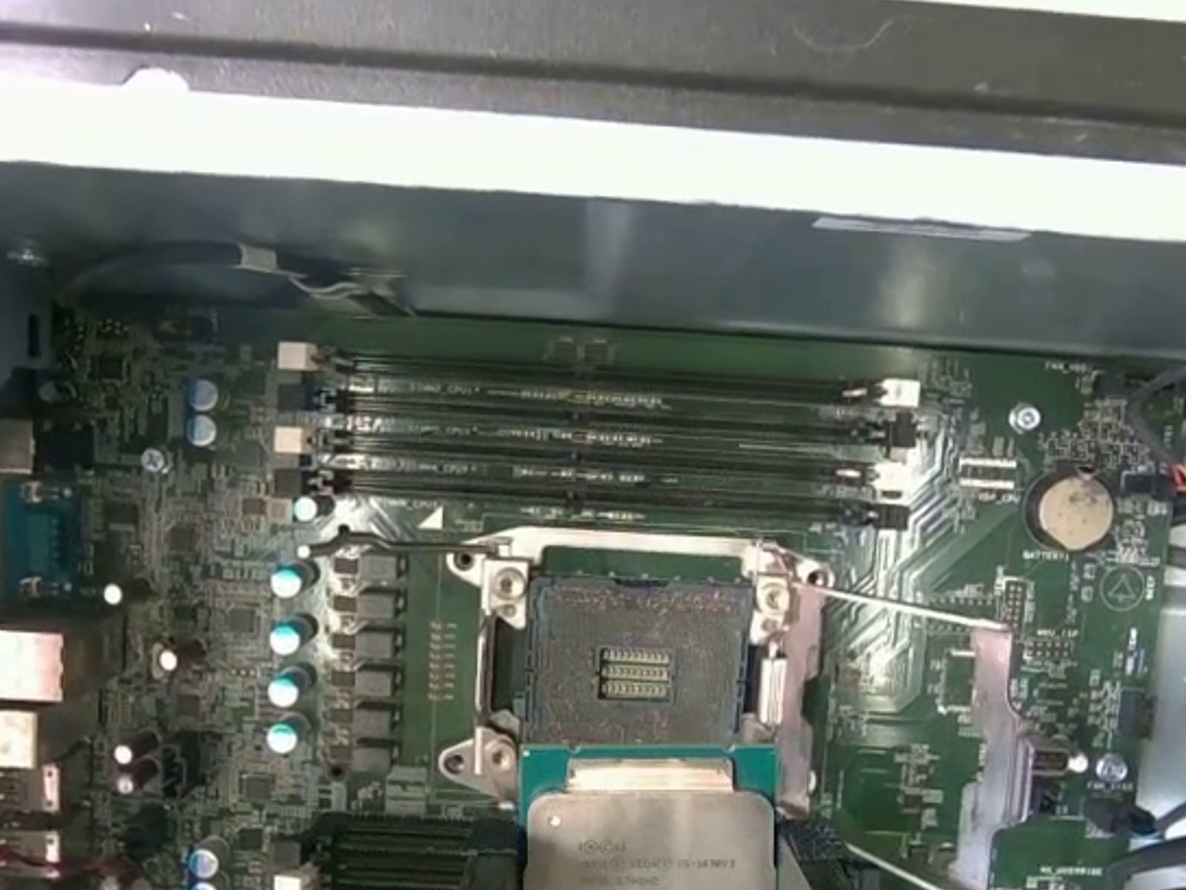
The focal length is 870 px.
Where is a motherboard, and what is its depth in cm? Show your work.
Pixel: (404, 559)
Endpoints: (101, 658), (1152, 658)
Apparent size = 1152 − 101 = 1051 px
Actual size ≈ 28.8 cm
Depth = focal length × actual size / apparent size = 870 × 28.8 / 1051 = 23.8 cm
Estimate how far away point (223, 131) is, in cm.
7.6
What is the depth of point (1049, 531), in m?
0.229
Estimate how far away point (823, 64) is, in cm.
7.6
